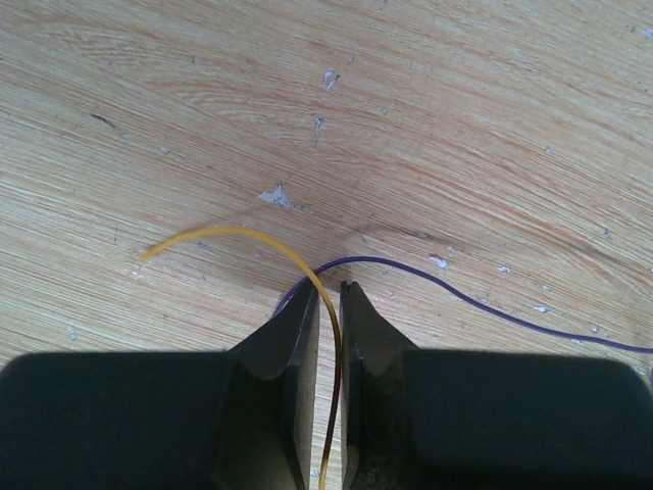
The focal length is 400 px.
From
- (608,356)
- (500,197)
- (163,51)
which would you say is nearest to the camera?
(163,51)

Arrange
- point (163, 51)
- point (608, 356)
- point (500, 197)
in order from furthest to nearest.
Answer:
1. point (608, 356)
2. point (500, 197)
3. point (163, 51)

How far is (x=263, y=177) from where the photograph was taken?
0.138 m

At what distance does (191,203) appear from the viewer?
13.9 centimetres

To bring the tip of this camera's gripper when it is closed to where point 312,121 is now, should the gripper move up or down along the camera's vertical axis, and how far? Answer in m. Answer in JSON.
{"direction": "up", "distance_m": 0.059}

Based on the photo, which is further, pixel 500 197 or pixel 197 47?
pixel 500 197

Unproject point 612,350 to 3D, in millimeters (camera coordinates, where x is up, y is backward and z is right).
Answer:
(-47, -178, 129)

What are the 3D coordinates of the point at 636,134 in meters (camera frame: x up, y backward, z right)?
(0.041, -0.146, 0.114)

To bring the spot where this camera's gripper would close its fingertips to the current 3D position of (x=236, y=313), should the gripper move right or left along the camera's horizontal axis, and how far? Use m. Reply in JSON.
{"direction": "left", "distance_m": 0.029}

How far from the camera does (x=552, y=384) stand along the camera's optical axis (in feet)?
0.106

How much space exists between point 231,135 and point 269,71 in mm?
24

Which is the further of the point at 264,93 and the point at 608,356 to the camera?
the point at 608,356

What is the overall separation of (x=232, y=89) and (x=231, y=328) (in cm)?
8.7

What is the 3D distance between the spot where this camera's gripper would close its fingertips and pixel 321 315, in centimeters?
1.3

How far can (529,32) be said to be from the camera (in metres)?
0.131

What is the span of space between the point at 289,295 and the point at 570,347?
0.128 meters

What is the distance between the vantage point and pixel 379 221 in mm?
147

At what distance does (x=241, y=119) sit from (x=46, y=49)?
6.0 centimetres

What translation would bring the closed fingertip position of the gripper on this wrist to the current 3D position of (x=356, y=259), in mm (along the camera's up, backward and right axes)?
(13, -2, 17)

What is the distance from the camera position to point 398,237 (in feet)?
0.493

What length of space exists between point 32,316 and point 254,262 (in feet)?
0.280

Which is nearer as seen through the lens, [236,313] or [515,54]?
[515,54]

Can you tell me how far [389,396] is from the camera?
45mm

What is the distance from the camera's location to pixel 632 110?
143 millimetres

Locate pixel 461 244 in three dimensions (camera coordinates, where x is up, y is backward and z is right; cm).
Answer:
(0.1, -15.4, 5.2)

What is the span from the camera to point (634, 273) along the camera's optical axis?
0.543ft
